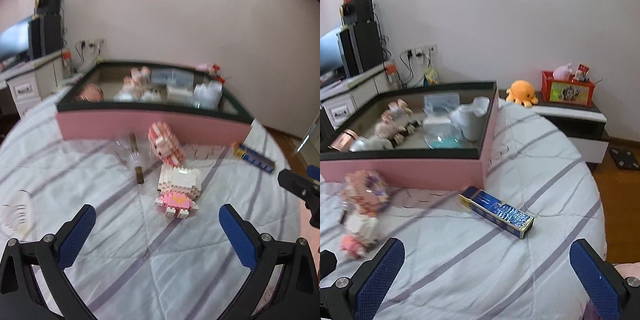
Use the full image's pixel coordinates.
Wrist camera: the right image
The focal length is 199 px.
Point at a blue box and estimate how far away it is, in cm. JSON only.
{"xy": [497, 212], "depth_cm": 19.1}
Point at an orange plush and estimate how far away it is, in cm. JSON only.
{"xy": [522, 93], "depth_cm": 104.7}
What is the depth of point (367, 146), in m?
0.229
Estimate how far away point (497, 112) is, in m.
0.356
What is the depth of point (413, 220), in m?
0.204
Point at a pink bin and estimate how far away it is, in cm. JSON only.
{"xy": [403, 170], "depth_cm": 21.9}
